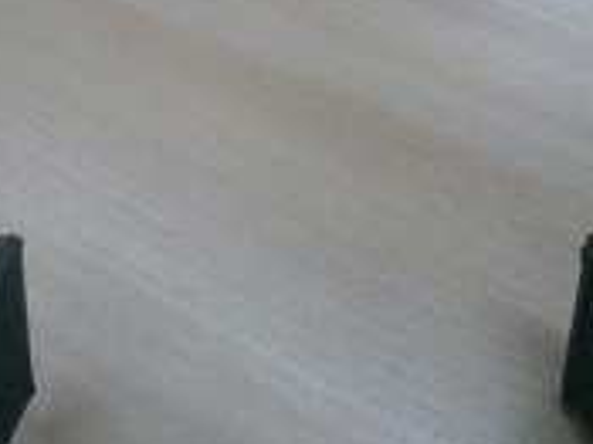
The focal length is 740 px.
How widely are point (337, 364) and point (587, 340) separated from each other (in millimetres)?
38

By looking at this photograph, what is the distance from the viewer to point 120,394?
0.361ft

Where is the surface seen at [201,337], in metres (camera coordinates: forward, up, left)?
(0.115, -0.018, 0.015)

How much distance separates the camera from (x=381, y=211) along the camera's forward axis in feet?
0.415

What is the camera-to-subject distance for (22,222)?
0.409 feet

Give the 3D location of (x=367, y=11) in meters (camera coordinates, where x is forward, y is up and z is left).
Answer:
(0.150, 0.042, -0.014)

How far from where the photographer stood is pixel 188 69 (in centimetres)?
14.2

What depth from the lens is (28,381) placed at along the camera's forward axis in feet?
0.357

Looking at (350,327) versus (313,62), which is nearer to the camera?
(350,327)

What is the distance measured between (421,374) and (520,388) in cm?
1.4

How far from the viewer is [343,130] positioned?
13.5 cm

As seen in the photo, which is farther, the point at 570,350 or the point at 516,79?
the point at 516,79

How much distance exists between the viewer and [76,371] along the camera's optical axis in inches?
4.39

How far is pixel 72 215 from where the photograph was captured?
12.5 centimetres

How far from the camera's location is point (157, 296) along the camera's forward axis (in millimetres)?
118

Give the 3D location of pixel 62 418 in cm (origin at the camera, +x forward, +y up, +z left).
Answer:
(10.8, -3.0, 3.5)

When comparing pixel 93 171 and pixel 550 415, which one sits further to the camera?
pixel 93 171

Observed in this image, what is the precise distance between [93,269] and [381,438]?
5.3cm

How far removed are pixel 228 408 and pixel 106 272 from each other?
0.031m

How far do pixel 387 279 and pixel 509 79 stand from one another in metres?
0.048

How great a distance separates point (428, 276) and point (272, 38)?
58 millimetres
